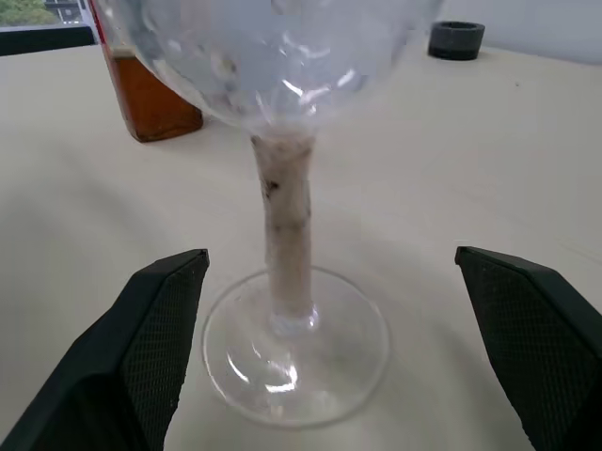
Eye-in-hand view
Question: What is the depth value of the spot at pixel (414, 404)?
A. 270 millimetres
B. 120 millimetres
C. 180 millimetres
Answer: B

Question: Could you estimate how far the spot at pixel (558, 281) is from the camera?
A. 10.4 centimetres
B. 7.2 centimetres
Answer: B

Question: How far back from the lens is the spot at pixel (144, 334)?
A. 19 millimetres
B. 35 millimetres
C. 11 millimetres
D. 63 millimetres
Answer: D

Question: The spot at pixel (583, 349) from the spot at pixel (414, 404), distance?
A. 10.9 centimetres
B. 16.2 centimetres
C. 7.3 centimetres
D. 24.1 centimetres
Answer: C

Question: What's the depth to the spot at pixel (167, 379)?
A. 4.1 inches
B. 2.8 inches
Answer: B

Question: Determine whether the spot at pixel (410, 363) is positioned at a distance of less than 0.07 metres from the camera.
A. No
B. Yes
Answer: A

